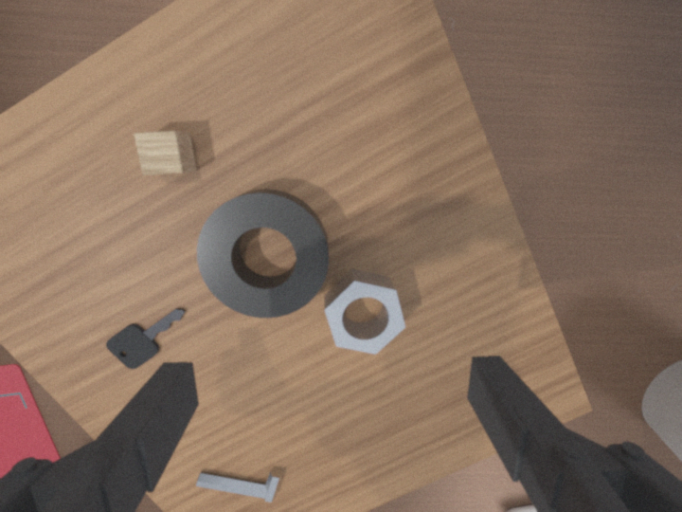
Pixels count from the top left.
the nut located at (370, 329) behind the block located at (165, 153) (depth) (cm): 3.9
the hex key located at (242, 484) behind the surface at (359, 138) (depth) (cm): 5.4
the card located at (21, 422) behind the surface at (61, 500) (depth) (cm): 14.1
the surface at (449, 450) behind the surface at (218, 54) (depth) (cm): 7.5
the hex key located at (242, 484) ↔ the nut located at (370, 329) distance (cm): 14.1
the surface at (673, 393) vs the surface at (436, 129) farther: surface at (673, 393)
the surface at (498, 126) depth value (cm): 17.9
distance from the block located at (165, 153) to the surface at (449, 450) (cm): 24.9
